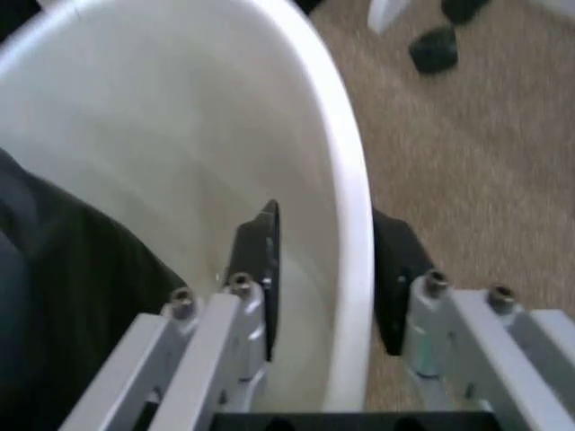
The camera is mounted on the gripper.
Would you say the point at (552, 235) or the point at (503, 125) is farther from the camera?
the point at (503, 125)
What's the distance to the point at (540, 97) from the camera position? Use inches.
13.8 in
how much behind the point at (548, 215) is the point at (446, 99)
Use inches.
3.0 in
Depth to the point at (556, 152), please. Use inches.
12.9 in
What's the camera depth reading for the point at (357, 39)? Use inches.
17.9 in
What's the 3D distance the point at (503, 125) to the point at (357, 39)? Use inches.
8.8 in
